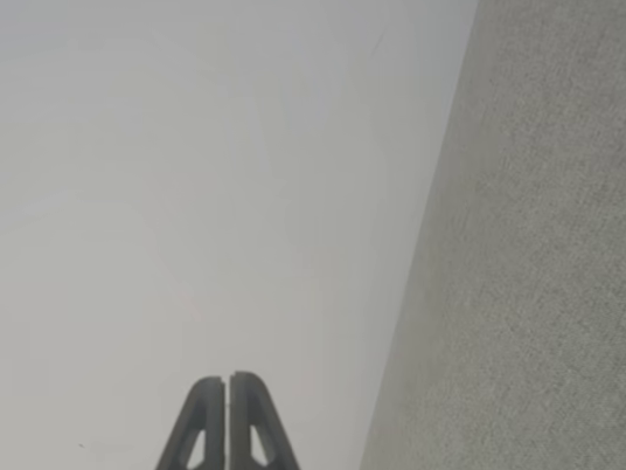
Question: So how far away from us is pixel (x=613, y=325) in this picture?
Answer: 22.0 cm

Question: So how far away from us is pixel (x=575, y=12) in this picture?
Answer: 26.7 cm

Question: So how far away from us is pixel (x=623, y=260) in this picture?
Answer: 21.9 cm

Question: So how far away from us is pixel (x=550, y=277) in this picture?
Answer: 26.2 cm

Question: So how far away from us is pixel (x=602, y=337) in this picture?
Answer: 22.5 cm

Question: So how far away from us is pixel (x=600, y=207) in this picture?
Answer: 23.3 cm

